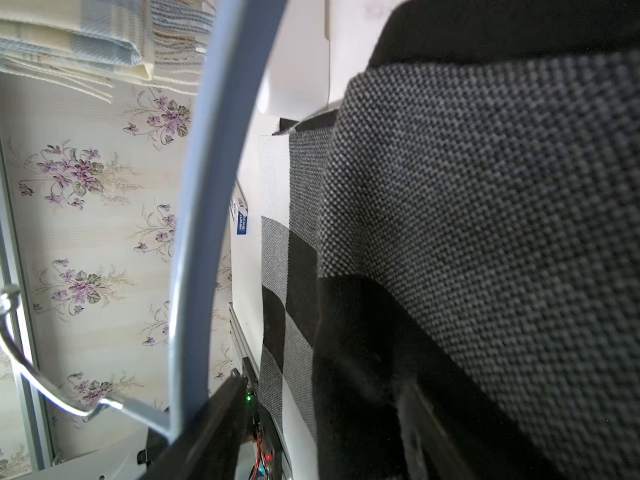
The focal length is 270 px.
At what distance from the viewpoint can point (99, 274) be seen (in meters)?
0.562

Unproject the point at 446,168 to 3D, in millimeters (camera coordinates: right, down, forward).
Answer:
(35, -19, 76)

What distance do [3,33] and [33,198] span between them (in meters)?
0.349

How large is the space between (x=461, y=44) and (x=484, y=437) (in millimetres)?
98

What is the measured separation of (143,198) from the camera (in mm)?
575

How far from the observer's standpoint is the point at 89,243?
0.546 meters

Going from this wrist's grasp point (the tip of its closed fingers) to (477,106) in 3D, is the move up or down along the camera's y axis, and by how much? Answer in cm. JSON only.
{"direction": "up", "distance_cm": 8.2}

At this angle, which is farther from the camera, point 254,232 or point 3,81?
point 3,81

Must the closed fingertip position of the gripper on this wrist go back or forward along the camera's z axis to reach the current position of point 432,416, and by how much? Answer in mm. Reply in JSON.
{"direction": "back", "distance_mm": 20}

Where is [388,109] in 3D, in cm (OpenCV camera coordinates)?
(2.2, -3.9, 8.6)

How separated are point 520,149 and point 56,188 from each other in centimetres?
71.6

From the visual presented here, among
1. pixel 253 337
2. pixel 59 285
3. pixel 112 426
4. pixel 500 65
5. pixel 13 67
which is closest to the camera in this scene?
pixel 500 65

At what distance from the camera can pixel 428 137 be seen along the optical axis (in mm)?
79

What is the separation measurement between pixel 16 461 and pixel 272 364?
0.675 metres

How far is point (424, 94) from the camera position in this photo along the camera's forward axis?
79 mm

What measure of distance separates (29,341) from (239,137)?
2.349 feet

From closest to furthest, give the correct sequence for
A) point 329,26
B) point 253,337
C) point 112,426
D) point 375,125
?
1. point 375,125
2. point 329,26
3. point 253,337
4. point 112,426

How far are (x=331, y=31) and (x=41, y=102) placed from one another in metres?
0.609

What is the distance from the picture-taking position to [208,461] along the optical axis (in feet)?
0.243

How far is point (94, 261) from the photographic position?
0.554 meters

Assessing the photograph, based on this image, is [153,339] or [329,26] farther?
[153,339]

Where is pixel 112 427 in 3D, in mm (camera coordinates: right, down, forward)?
(-480, 403, 615)

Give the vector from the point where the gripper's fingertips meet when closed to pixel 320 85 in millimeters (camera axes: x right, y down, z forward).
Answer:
(1, -145, 82)

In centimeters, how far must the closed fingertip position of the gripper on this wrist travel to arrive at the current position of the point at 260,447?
36.3

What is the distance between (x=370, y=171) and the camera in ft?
0.304

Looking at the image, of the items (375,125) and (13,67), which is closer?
(375,125)

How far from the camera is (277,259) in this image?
0.260m
